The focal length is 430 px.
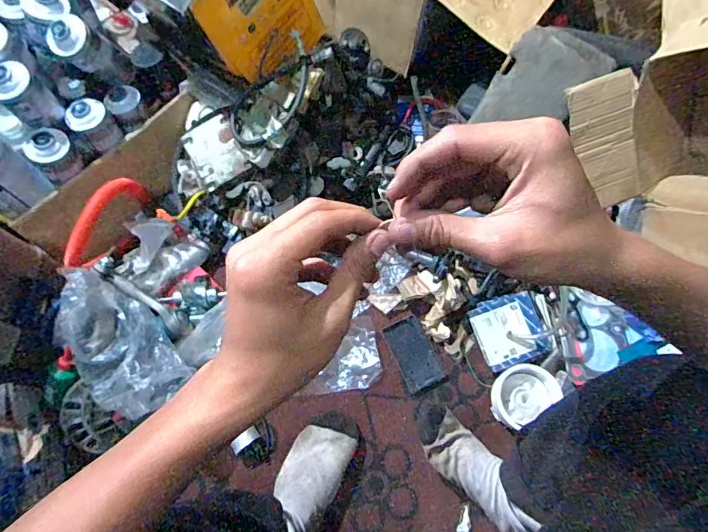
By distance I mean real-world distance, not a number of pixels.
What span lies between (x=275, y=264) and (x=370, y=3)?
713mm

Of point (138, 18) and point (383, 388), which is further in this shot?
point (138, 18)

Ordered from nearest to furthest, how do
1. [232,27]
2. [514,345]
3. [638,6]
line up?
[232,27] → [514,345] → [638,6]

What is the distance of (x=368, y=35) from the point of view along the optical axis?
31.77 inches

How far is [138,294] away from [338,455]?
399mm

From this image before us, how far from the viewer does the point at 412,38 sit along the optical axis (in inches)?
30.11

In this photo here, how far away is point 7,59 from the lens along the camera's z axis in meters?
0.632

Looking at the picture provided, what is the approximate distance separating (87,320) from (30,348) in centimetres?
10.8

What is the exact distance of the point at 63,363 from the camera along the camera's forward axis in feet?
2.128

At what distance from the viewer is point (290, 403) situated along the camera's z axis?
730 millimetres

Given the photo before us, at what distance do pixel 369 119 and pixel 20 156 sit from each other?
0.583 meters

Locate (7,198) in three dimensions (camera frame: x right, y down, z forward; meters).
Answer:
(-0.548, -0.107, 0.686)

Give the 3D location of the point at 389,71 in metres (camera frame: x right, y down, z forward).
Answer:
(0.068, -0.370, 0.826)

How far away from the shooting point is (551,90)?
0.695 meters

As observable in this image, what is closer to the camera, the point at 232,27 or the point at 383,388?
the point at 232,27

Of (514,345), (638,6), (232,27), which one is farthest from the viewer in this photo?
(638,6)

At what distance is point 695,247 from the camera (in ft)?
2.057

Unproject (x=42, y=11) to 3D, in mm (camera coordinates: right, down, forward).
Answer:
(-472, -385, 657)

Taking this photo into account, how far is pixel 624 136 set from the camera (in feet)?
2.067

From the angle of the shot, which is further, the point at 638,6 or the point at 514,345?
the point at 638,6

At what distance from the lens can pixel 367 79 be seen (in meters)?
0.794

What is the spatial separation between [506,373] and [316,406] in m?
0.321

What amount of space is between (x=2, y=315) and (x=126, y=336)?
0.542ft
